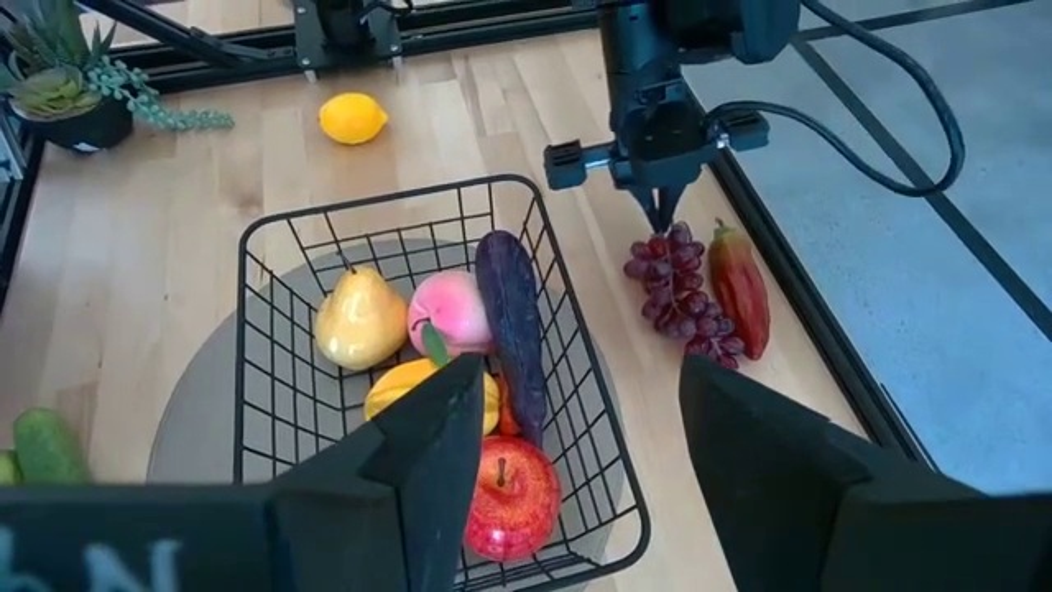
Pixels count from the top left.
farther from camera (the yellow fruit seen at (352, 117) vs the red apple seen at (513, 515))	yellow fruit
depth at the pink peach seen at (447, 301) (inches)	16
